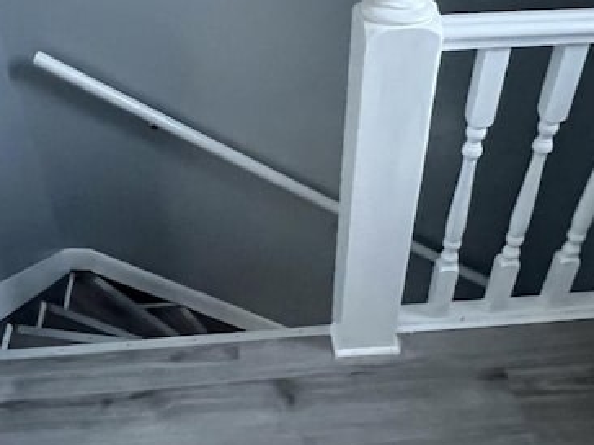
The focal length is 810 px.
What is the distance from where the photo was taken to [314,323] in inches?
125

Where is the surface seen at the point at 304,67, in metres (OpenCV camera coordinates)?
(0.02, -0.45, 2.36)

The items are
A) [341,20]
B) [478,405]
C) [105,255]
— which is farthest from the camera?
[105,255]

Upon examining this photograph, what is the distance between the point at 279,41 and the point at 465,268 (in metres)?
1.12

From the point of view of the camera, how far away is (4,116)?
2.18 metres

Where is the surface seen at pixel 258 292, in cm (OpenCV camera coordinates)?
(-14, 26, 299)

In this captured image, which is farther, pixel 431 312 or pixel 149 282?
pixel 149 282

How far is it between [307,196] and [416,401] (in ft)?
3.29

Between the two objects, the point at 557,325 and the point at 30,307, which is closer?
the point at 557,325

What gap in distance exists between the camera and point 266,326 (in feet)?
10.2

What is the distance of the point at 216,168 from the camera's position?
2574 mm

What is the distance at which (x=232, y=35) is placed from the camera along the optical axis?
7.41 feet

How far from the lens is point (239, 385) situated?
5.70 feet

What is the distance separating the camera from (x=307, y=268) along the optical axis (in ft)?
9.68

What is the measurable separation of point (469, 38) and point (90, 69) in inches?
49.1

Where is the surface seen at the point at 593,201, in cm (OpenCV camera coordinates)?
(62, -4, 170)

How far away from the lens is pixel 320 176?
2633mm

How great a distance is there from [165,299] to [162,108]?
2.63 feet

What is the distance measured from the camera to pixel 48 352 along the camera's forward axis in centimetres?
180

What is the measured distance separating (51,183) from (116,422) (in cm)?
102

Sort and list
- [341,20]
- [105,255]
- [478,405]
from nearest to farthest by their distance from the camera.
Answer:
[478,405] → [341,20] → [105,255]

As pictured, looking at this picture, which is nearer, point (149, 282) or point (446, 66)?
point (446, 66)

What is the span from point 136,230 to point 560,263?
1428 mm
